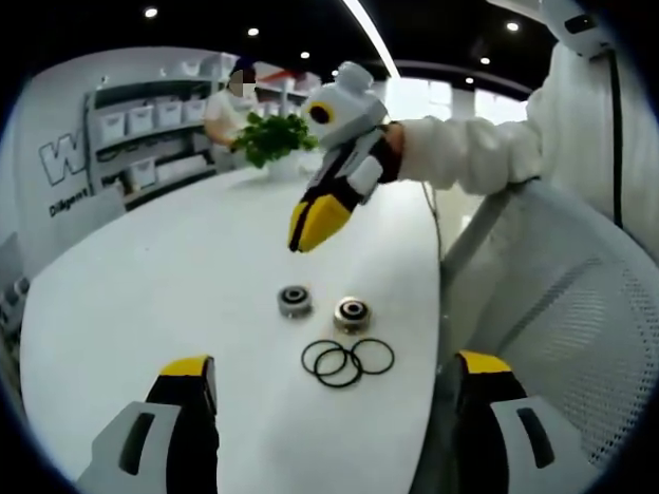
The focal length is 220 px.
Operator: Judge whether the spot at 464,114 lies more than 600 cm away from the camera.
A. No B. Yes
Robot: A.
Operator: As seen in the photo, which lies farther from the camera: the spot at 354,366 or the spot at 162,226?
A. the spot at 162,226 B. the spot at 354,366
Robot: A.
Operator: What's the distance from my viewpoint to the spot at 505,128?
A. 20.0 cm B. 39.5 cm
Robot: A.
Operator: how far between the spot at 513,176 and the spot at 354,366
A. 30.5 cm B. 21.0 cm
Robot: A.
Operator: How far would I have to move to get from the spot at 464,114 to the spot at 505,128 in a straight line?
A. 1208.7 cm B. 804.8 cm C. 535.9 cm
Robot: C.
Operator: Please tell me the depth of the spot at 306,319 as seen from the camera.
A. 24.5 cm B. 13.4 cm
Robot: A.
Operator: How far does the camera sit from the spot at 513,176?
A. 21.4 cm B. 9.9 cm
Robot: A.
Operator: what depth is the spot at 524,227 at
A. 27.9 cm B. 62.4 cm C. 41.7 cm D. 18.7 cm
Robot: D.
